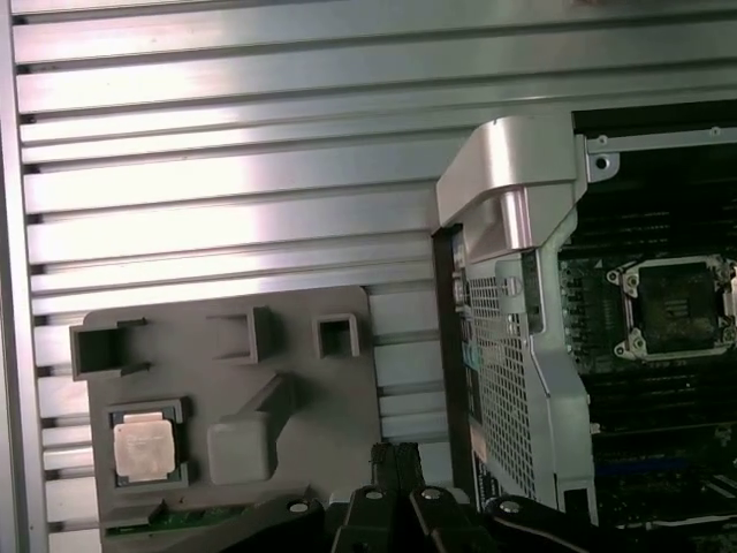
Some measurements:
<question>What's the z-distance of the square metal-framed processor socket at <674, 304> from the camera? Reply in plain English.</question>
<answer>Along the camera's viewing axis, the square metal-framed processor socket at <674, 304> is 34.1 cm out.</answer>
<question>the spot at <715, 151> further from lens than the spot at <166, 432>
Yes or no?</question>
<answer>no</answer>
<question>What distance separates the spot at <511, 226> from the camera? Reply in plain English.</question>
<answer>The distance between the lens and the spot at <511, 226> is 20.0 cm.</answer>
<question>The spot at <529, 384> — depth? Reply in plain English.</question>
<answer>The spot at <529, 384> has a depth from the camera of 20.8 cm.</answer>
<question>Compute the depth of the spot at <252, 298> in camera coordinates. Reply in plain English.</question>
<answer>The camera sees the spot at <252, 298> at a depth of 35.3 cm.</answer>
